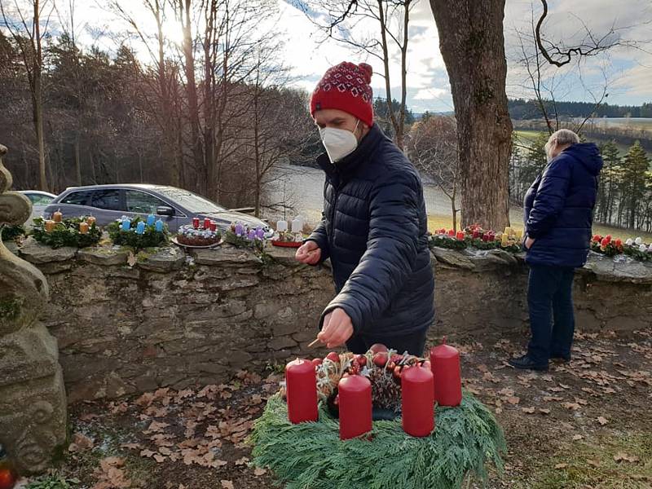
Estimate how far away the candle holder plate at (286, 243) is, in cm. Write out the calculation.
Endpoints: (271, 243), (301, 245)
Actual span ~ 26.4 cm
Apparent span = sqrt((301 - 271)**2 + (245 - 243)**2) = 30 px
Focal length ~ 430 px
Distance from the camera = focal length * actual span / apparent span = 430 * 26.4 / 30 = 378.4 cm
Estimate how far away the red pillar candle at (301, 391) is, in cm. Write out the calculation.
Endpoints: (299, 358), (303, 422)
Actual span ~ 18.5 cm
Apparent span = sqrt((303 - 299)**2 + (422 - 358)**2) = 64 px
Distance from the camera = focal length * actual span / apparent span = 430 * 18.5 / 64 = 124.3 cm
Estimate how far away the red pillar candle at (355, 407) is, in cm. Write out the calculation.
Endpoints: (354, 374), (355, 437)
Actual span ~ 17.1 cm
Apparent span = sqrt((355 - 354)**2 + (437 - 374)**2) = 63 px
Distance from the camera = focal length * actual span / apparent span = 430 * 17.1 / 63 = 116.7 cm
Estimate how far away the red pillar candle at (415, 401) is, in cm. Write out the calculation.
Endpoints: (417, 365), (418, 437)
Actual span ~ 19.1 cm
Apparent span = sqrt((418 - 417)**2 + (437 - 365)**2) = 72 px
Distance from the camera = focal length * actual span / apparent span = 430 * 19.1 / 72 = 114.1 cm
